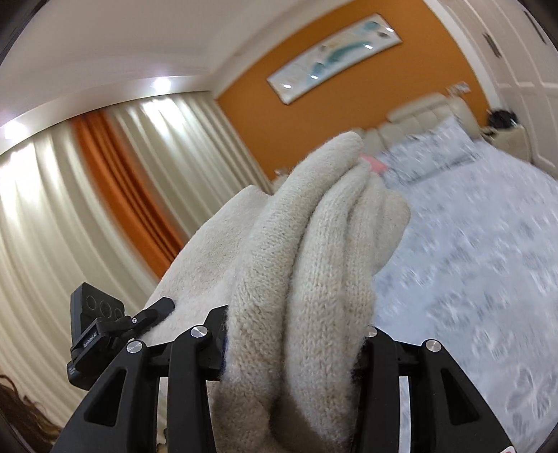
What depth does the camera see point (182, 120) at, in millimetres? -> 1950 mm.
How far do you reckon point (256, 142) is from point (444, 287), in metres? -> 2.440 m.
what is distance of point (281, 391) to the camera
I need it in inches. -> 2.4 in.
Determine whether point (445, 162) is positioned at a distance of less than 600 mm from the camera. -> No.
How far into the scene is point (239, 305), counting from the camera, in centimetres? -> 7.4 cm.
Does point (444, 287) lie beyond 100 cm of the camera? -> No.
